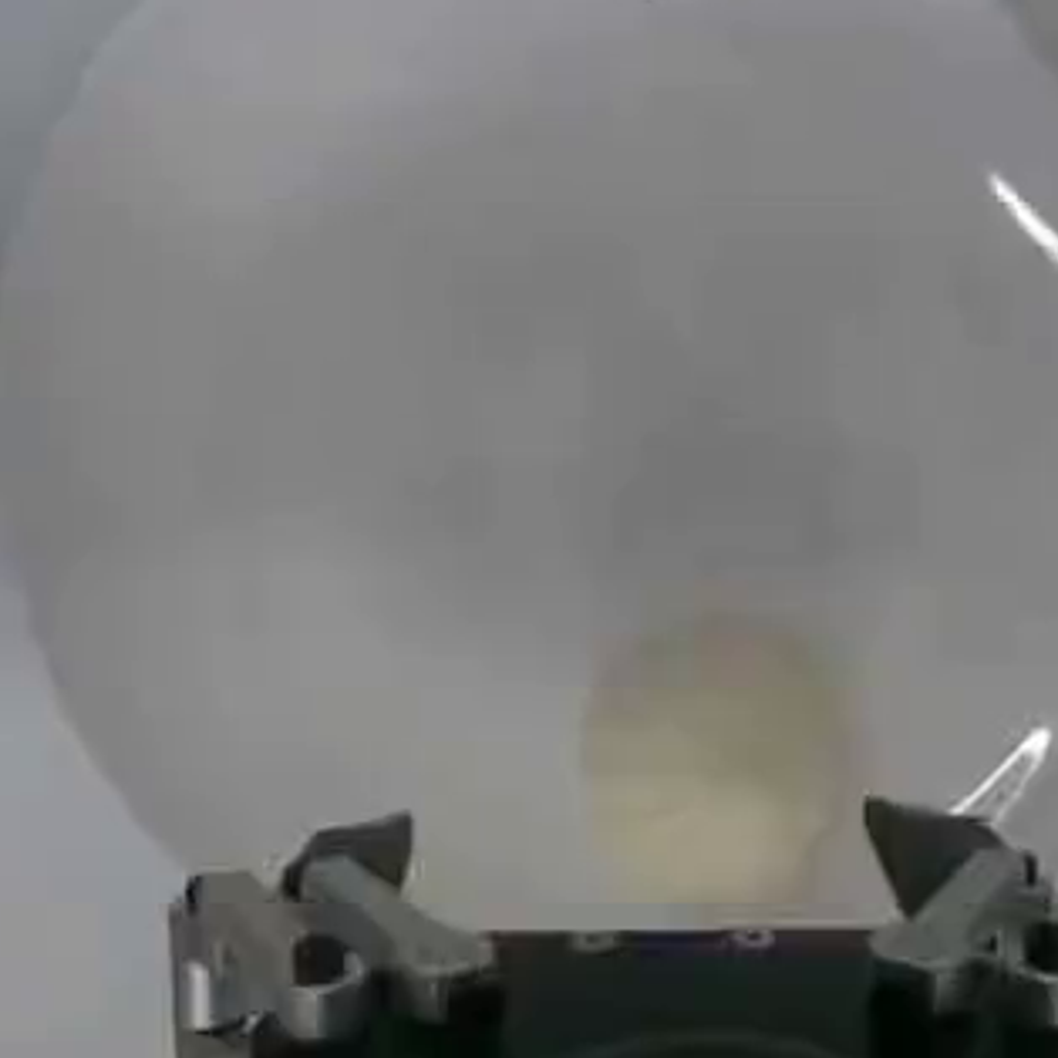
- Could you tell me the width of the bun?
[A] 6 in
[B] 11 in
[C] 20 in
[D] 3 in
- D
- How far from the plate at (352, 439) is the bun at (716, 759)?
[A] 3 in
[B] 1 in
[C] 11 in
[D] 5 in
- D
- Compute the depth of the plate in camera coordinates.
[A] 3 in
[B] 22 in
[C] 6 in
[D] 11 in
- D
